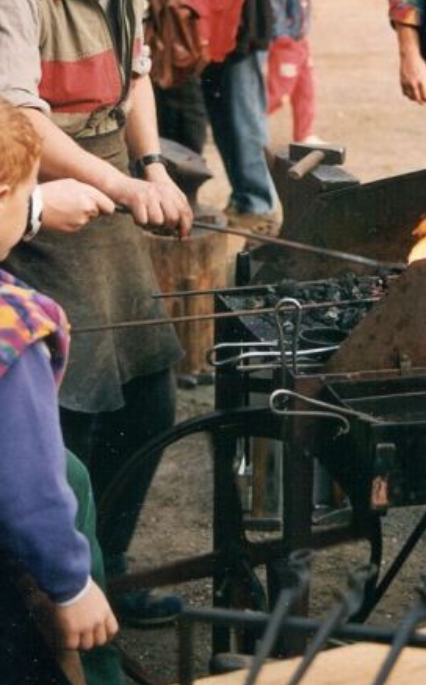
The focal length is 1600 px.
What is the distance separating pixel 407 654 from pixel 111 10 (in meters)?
1.72

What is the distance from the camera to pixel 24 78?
313 centimetres

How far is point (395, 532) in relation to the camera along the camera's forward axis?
435 cm

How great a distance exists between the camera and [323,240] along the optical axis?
3.35m

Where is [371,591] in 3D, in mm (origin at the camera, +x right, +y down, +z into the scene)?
(325, 510, 3295)

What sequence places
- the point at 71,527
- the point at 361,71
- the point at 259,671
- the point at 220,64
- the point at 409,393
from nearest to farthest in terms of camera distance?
the point at 259,671
the point at 71,527
the point at 409,393
the point at 220,64
the point at 361,71

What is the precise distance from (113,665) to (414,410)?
696mm

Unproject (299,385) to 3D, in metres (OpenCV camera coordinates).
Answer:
(0.15, 0.07, 2.79)

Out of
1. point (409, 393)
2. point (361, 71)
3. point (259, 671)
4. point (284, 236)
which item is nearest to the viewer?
point (259, 671)

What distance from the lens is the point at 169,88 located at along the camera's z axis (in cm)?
663

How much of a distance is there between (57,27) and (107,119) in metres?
0.26

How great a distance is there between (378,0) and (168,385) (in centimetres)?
1396

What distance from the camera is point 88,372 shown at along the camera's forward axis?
341cm

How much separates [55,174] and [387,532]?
1648mm

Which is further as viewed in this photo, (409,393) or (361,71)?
(361,71)

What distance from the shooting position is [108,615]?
8.07 feet

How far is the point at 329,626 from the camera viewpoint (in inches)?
74.9

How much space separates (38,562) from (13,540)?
0.05m

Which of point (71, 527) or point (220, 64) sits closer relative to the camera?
point (71, 527)

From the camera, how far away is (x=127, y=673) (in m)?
3.49

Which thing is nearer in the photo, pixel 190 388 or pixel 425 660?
pixel 425 660

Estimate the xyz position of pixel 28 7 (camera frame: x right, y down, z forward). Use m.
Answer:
(-0.37, -0.67, 3.17)

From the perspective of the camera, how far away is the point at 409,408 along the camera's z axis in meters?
2.78
